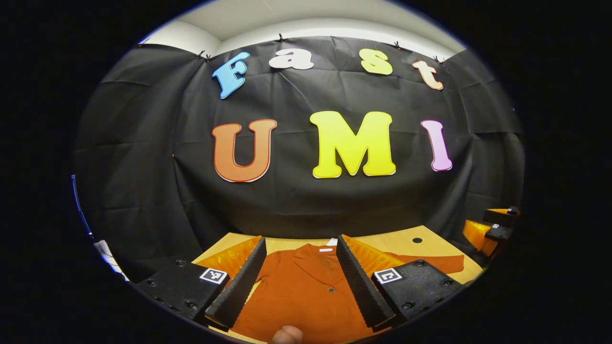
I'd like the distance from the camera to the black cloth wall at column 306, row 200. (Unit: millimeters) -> Depth: 583 millimeters.
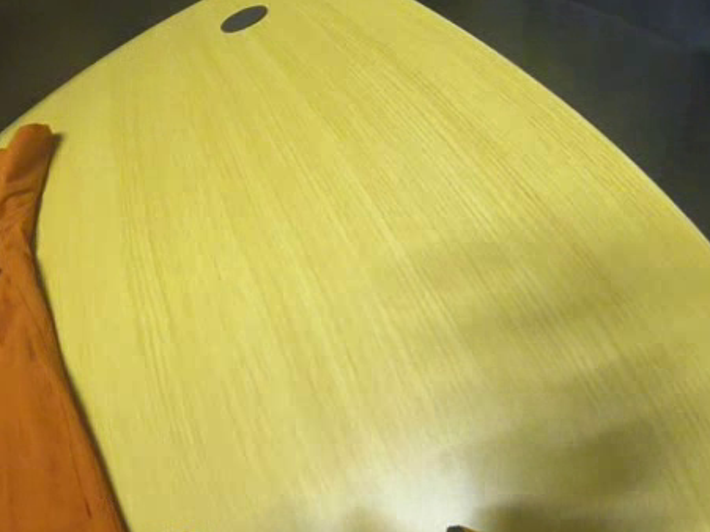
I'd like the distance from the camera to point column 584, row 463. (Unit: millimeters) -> Depth: 184 millimeters.
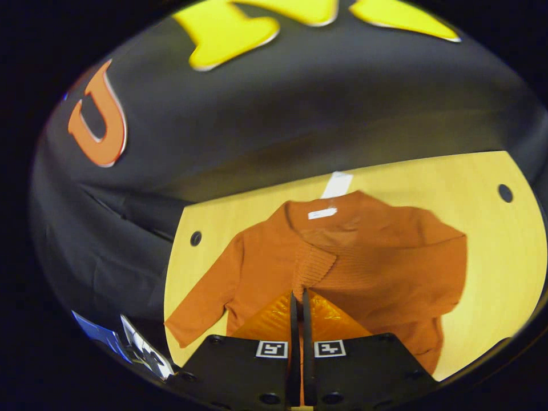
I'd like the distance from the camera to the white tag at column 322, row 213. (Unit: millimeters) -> Depth: 373 millimeters.
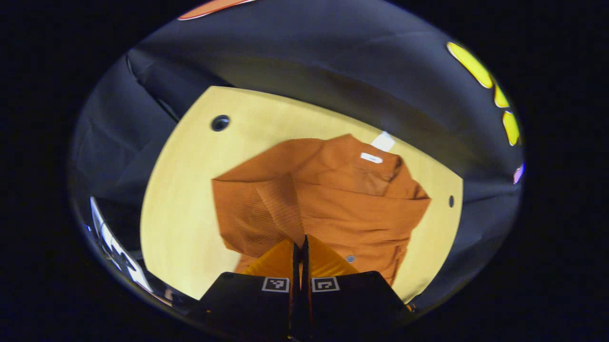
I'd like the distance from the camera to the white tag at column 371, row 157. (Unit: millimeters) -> Depth: 327 millimeters.
